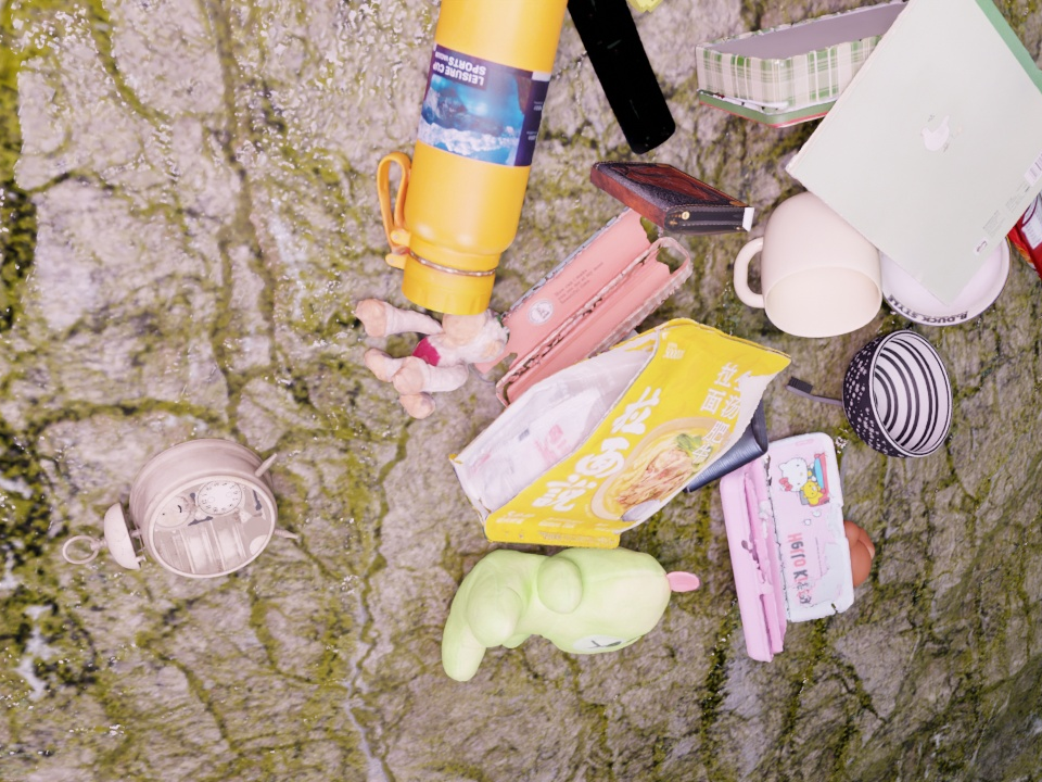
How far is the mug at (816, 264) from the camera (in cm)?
82.3
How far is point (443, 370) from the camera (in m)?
0.670
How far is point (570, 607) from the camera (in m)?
0.795
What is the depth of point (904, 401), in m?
0.926
